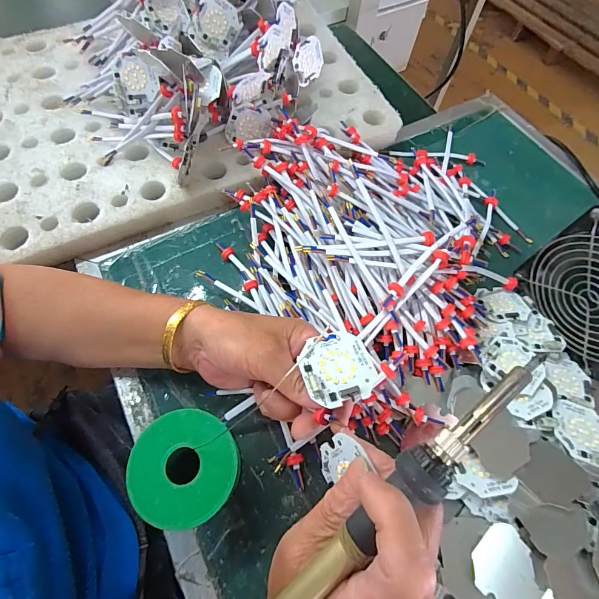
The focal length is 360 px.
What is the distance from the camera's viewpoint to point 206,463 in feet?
0.787

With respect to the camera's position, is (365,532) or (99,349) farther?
(99,349)

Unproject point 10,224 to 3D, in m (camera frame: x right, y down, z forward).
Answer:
(-0.293, -0.077, 0.350)

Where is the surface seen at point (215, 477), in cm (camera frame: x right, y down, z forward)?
(-5.4, 11.3, 23.7)

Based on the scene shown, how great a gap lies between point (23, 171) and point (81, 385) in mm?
285

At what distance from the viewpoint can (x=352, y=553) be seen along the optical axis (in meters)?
0.166

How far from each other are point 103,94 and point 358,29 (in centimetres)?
42.0

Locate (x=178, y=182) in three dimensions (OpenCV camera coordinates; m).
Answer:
(-0.132, -0.129, 0.382)

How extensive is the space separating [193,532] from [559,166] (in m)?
0.564

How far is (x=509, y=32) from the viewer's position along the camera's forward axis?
1.860m

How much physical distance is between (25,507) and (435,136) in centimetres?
56.6

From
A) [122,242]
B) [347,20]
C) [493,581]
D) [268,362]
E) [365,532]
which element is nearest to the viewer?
[365,532]

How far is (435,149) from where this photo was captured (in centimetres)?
46.7

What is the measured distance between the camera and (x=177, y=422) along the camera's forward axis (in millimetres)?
247

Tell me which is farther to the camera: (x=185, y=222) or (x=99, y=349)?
(x=185, y=222)

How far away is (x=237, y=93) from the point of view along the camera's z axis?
1.178ft

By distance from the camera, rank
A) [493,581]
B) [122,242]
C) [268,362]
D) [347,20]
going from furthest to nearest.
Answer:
[347,20] > [122,242] > [493,581] > [268,362]

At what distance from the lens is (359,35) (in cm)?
57.6

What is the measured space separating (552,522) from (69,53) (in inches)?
27.98

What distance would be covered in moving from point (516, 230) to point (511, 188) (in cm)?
6.7

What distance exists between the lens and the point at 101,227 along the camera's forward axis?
0.356 metres

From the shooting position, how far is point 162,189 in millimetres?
382

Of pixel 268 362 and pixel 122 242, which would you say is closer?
pixel 268 362
